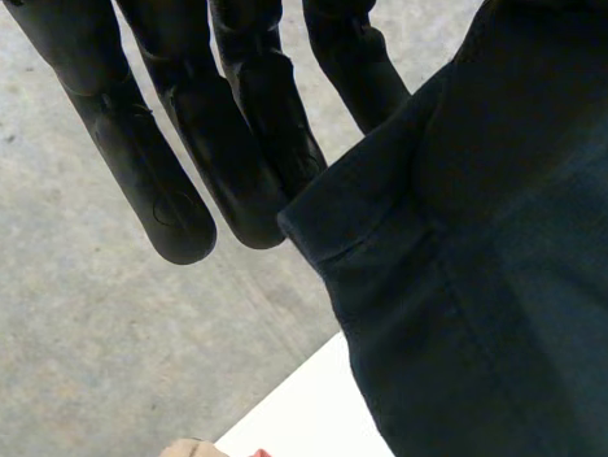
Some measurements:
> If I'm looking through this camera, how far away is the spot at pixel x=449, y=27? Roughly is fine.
The camera is 923 mm from the spot at pixel x=449, y=27.
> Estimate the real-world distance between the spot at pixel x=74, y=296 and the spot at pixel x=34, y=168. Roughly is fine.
Straight line: 171 mm.
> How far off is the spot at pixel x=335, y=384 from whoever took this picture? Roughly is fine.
Somewhere near 656 mm.
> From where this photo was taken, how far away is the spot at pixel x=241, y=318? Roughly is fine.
It's 751 mm away.
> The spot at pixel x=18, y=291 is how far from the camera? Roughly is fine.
Looks like 644 mm.
